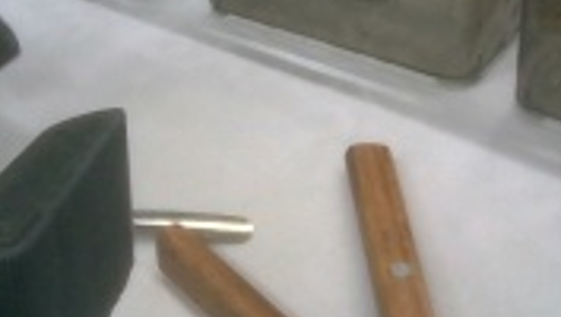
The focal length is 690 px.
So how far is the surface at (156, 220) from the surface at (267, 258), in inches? 1.8
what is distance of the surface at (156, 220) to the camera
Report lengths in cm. 24.4
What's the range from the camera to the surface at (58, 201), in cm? 7.4
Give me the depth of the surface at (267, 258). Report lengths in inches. 8.9
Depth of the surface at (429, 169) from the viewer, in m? 0.245
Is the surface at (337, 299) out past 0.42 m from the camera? No.
